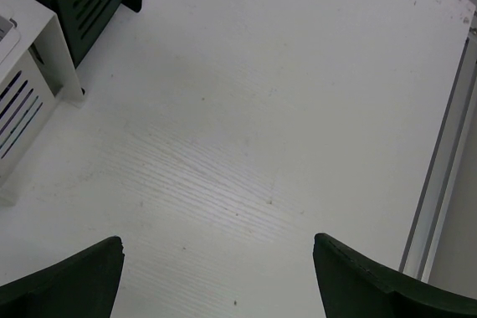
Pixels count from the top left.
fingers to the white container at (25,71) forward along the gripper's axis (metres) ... 0.106
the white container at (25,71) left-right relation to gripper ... left
